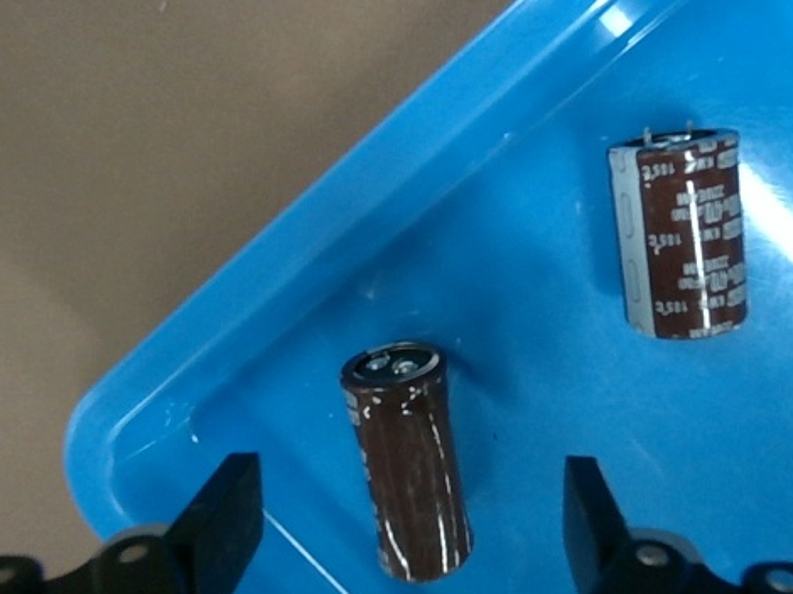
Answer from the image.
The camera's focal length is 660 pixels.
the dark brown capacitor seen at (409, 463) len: 7 centimeters.
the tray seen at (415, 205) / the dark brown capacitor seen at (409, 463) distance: 7 centimeters.
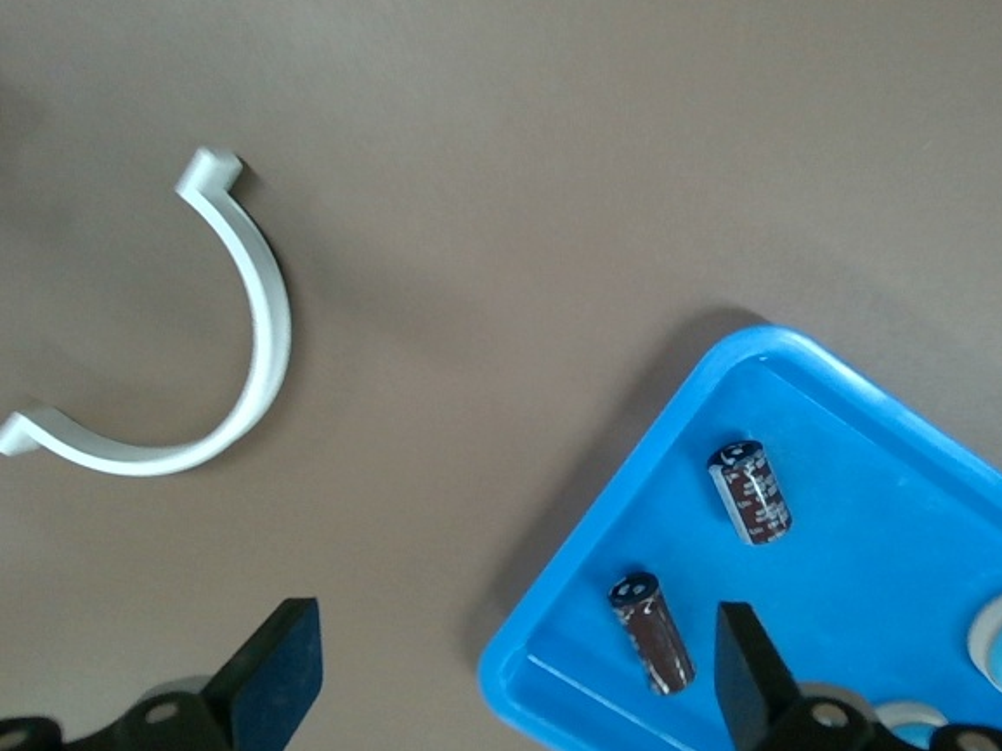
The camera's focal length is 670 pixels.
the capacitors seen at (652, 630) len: 7 centimeters.
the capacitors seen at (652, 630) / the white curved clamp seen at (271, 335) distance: 25 centimeters.
